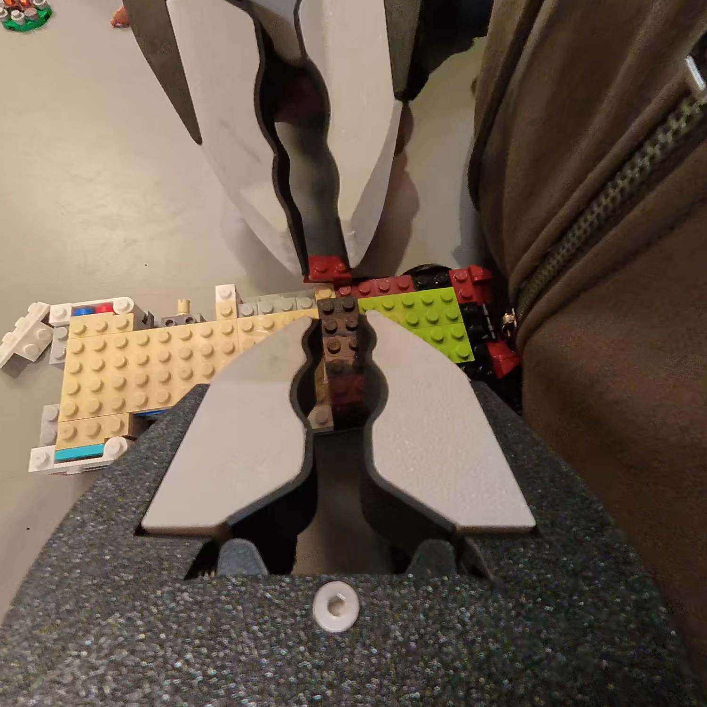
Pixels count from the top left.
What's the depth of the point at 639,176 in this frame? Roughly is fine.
Approx. 0.07 m.
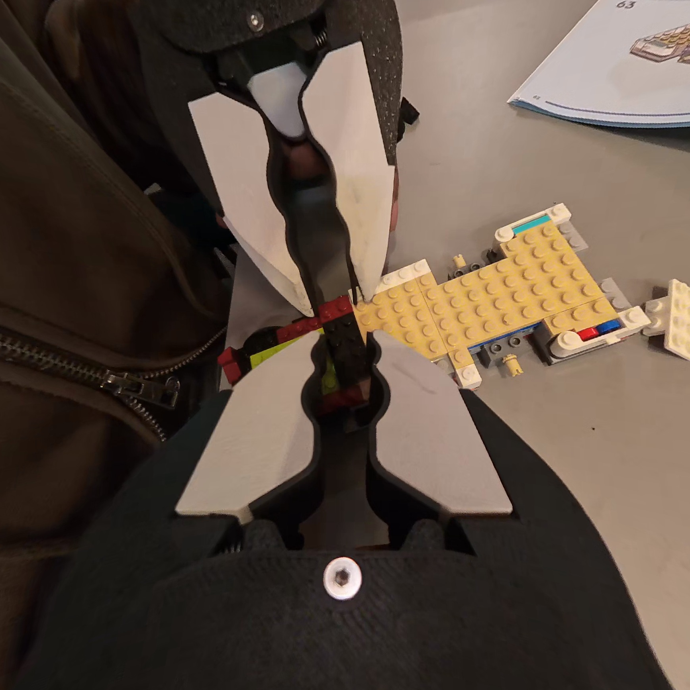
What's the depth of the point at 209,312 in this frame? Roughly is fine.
Approx. 0.21 m.
